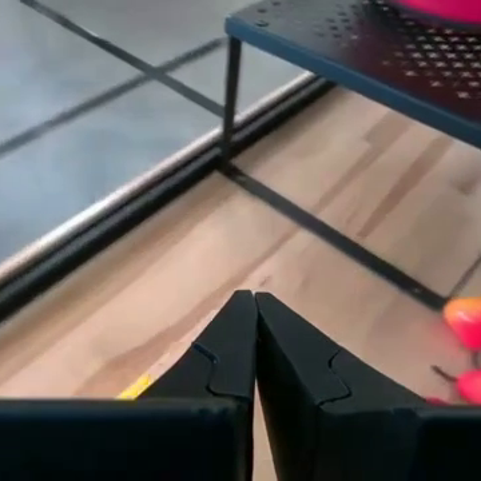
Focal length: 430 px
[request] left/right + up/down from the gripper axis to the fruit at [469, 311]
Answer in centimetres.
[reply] Go 15.9 cm right and 8.5 cm down.
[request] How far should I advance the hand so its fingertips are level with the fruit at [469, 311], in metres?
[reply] Looks like 0.158 m.
